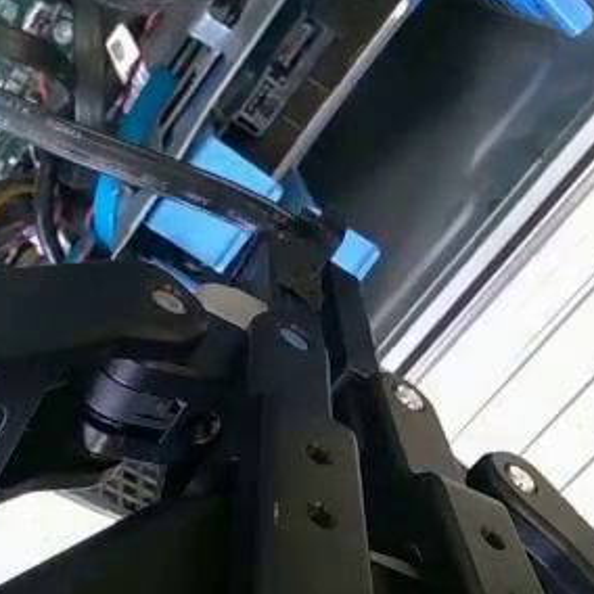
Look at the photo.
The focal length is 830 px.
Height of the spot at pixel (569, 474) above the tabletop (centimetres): 0.0
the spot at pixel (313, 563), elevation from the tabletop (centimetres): 28.7
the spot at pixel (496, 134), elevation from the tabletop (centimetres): 13.1
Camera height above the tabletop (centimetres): 34.4
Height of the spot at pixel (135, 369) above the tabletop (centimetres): 25.4
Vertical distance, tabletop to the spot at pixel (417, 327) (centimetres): 17.0
